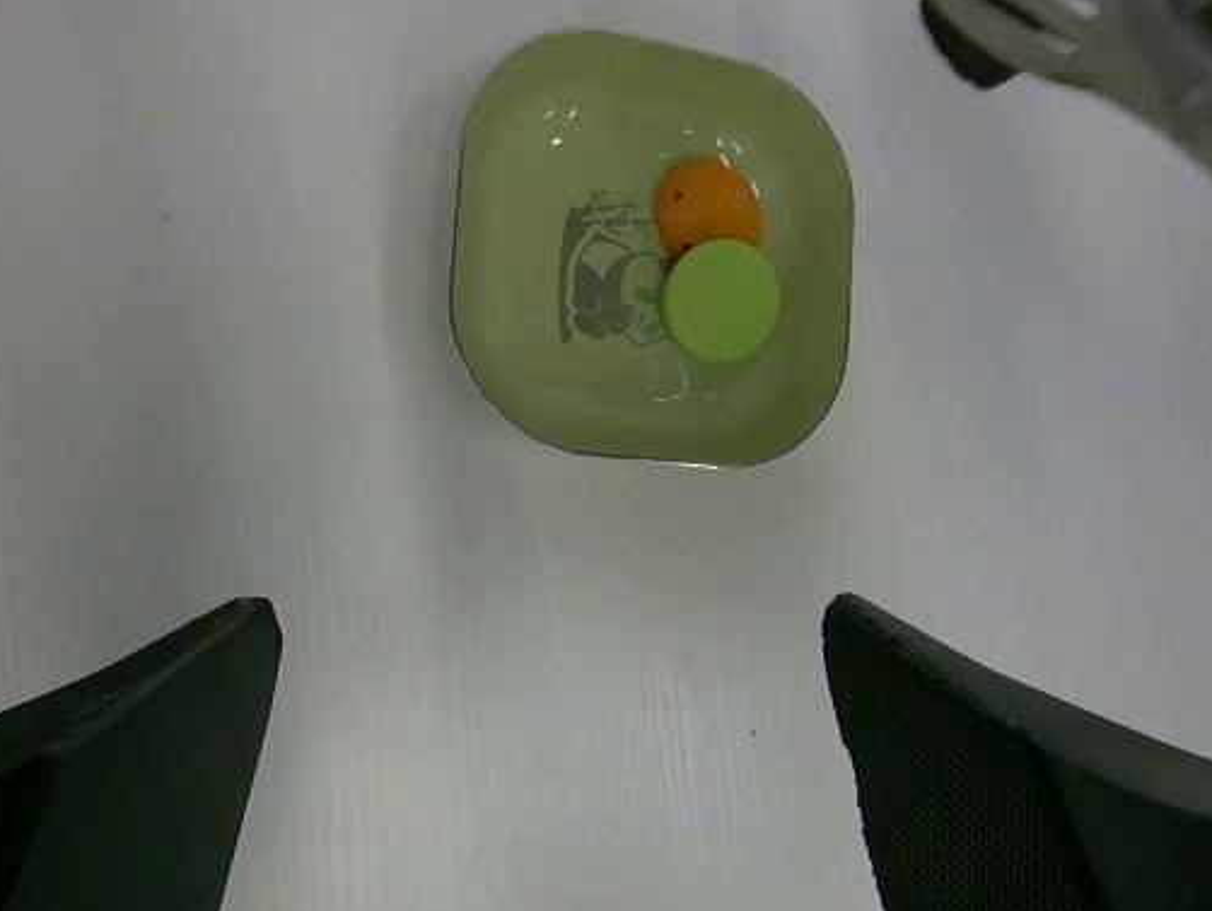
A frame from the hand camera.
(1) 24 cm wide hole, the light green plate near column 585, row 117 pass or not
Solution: Yes
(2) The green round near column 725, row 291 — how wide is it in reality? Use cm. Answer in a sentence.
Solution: Width-wise, the green round near column 725, row 291 comes in at 4.4 cm.
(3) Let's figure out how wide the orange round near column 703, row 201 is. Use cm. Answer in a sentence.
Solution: From the image, the width of the orange round near column 703, row 201 is estimated at 3.9 cm.
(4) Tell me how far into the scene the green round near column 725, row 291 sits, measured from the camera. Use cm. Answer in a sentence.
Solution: In this image, the depth of the green round near column 725, row 291 is roughly 33.7 cm.
